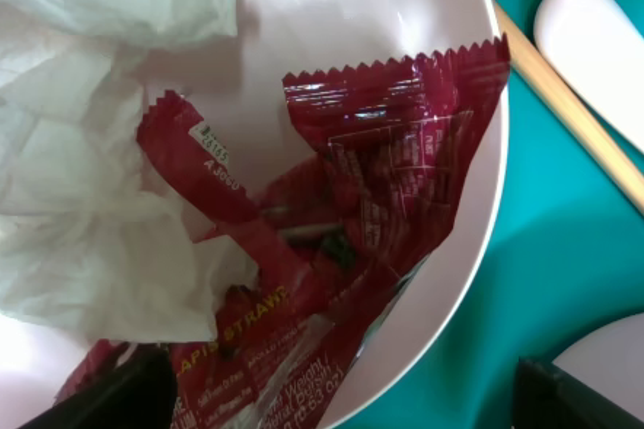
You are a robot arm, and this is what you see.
(1) If the end effector should aim straight at the plate at (462, 29), what in-plane move is needed?
Solution: right 27mm and up 61mm
(2) How much should the end effector move right or left, up or down, and forward or back to get to the stick at (621, 174)?
Solution: right 80mm, up 21mm and forward 55mm
(3) to reach the wrappers at (366, 191) the gripper should move how much each direction in its frame
Solution: right 5mm, up 30mm and forward 22mm
